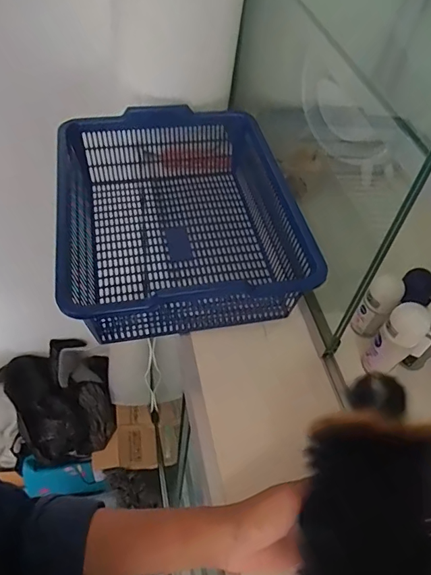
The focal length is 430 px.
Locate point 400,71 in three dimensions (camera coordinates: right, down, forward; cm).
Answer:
(34.8, -40.1, 82.7)

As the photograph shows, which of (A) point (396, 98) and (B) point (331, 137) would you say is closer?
(B) point (331, 137)

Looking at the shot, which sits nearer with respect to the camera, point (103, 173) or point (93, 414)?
point (103, 173)

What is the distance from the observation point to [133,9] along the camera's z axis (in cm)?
68.7

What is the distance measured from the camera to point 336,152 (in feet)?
2.403

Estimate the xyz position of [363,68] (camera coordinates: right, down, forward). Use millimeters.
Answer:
(268, -392, 799)

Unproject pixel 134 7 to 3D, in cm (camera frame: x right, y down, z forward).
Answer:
(-12.1, -41.8, 68.4)

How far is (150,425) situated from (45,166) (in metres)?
0.785

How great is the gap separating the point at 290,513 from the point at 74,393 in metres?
1.097

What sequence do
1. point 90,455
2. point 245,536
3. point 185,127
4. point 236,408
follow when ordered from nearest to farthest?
point 245,536, point 236,408, point 185,127, point 90,455

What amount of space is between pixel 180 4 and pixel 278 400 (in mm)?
617

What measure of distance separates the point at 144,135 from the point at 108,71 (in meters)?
0.263

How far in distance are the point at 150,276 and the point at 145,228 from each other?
8.9 cm

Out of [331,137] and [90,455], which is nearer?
[331,137]

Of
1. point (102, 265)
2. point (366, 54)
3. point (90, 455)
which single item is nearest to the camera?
point (102, 265)

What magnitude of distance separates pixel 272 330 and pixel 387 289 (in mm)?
138

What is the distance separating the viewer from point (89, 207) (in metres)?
0.623

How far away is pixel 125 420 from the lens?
1.266 meters

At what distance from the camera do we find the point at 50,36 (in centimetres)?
68.1

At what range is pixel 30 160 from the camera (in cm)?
107.3

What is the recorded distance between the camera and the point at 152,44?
0.766 metres

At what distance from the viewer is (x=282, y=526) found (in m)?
0.313

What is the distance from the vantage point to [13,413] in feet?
4.063
